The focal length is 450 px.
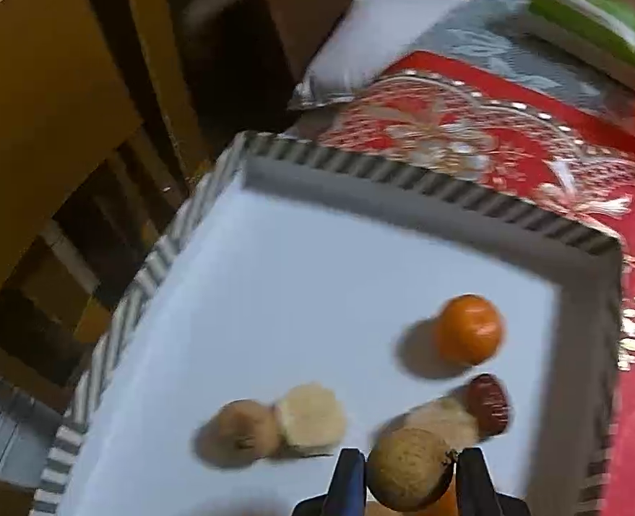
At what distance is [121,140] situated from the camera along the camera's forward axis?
0.538 m

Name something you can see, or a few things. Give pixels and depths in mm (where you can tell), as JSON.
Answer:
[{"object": "pale chunk", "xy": [441, 421]}, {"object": "round brown fruit", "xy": [410, 470], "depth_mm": 102}, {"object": "orange", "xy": [468, 329], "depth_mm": 182}, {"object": "dark red date", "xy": [488, 405], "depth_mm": 173}, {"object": "white tray", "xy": [300, 295], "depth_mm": 229}]

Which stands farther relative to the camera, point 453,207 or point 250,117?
point 250,117

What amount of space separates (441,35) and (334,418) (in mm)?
395

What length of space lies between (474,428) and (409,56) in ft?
1.082

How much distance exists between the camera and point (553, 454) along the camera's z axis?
0.167 metres

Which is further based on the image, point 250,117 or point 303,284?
point 250,117

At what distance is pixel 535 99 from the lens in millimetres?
329

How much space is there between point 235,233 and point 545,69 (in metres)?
0.338

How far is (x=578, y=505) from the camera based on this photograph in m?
0.138

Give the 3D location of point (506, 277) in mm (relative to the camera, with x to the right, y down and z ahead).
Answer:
(102, 8, 226)

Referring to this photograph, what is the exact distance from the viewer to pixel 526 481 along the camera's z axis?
0.163 metres

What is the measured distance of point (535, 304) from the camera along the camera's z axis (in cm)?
21.5

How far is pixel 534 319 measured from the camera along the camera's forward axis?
210 mm

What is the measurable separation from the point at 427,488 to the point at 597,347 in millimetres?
139

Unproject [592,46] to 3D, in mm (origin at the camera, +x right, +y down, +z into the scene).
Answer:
(261, -236, 357)

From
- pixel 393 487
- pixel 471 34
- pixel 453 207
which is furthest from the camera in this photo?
pixel 471 34

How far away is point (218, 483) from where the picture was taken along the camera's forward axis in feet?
0.583
